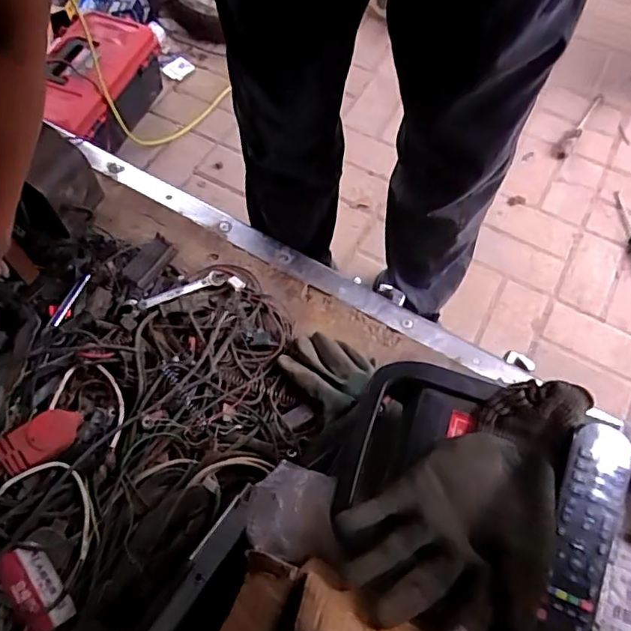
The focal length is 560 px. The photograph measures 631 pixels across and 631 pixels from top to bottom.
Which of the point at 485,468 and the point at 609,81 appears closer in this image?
the point at 485,468

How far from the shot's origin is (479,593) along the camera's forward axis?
14.25 inches

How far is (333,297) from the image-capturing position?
0.773m

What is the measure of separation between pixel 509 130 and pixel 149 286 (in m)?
0.483

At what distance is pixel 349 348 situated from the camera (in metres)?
0.728

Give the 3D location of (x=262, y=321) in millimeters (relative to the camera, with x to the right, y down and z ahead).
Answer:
(-72, 8, 742)

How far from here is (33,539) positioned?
560 mm

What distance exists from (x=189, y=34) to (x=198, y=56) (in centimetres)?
6.3

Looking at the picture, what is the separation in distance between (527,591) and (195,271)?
569 millimetres

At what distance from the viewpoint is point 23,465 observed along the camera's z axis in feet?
1.865

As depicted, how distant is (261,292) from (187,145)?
682 mm

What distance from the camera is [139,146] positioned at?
127.0 cm

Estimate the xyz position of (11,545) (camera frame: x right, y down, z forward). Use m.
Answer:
(-0.309, 0.234, 0.544)

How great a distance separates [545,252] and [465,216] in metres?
0.521

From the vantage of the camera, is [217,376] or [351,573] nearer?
[351,573]

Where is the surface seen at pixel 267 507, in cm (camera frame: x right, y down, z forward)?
(-4.3, 16.9, 48.4)

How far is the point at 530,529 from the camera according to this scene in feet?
1.260

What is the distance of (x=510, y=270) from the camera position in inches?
46.39

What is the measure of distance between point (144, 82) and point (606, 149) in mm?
1071

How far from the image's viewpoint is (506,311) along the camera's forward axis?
1139 millimetres

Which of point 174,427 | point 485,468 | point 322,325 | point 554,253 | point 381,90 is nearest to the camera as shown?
point 485,468

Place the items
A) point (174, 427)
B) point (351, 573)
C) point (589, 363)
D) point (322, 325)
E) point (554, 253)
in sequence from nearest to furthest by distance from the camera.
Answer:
point (351, 573)
point (174, 427)
point (322, 325)
point (589, 363)
point (554, 253)

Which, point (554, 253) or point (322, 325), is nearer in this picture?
point (322, 325)
